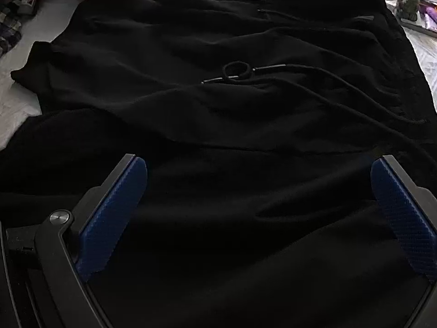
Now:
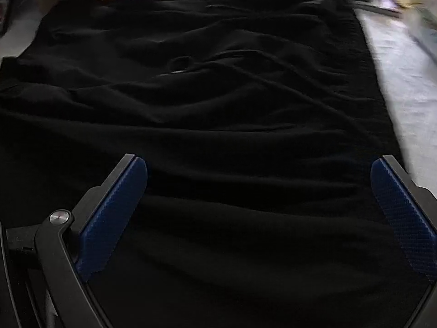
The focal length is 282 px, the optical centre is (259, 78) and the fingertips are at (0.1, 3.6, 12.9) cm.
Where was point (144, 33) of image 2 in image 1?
[193, 32]
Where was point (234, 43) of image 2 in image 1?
[292, 54]
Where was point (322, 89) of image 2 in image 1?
[381, 109]
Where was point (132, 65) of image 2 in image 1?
[182, 64]
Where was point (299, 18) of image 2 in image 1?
[354, 34]
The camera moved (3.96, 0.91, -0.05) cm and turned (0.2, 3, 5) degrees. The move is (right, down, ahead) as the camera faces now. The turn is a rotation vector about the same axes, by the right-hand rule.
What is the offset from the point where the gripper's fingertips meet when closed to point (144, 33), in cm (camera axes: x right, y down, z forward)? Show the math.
Match in image 1: (193, 32)
Lens distortion: too large to triangulate
Estimated depth ≈ 32.2 cm
Right of the camera ≈ -14.1 cm
Down from the camera ≈ -5.6 cm
From the fingertips = (right, down, depth) − fingertips = (-14.1, -5.6, 32.2) − (0.1, 3.6, 12.9) = (-14.2, -9.2, 19.3) cm
Would closing now pinch that exact spot? no
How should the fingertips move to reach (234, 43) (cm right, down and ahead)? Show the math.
Match in image 1: (292, 54)
Lens distortion: small
Without the rotation = (292, 54) rotated by (-0.2, -3, -5) degrees = (275, 53)
Shift in x = 275 − 234 = 41 px
Pixels from centre = 275 − 259 = 16 px
Depth = (focal length × move right − pixels from centre × move ahead) ÷ shift = (282 × 3.96 − 16 × (-0.05)) ÷ 41 = (1116.72 − (-0.8)) ÷ 41 = 1117.52 ÷ 41 = 27.3 cm
Right of the camera = (x − centre x) × depth ÷ focal length = (234 − 259) × 27.3 ÷ 282 = -2.4 cm
Down from the camera = (y − centre y) × depth ÷ focal length = (43 − 78) × 27.3 ÷ 282 = -3.4 cm
From the fingertips = (right, down, depth) − fingertips = (-2.4, -3.4, 27.3) − (0.1, 3.6, 12.9) = (-2.5, -7.0, 14.4) cm
Would closing now pinch that exact spot? no
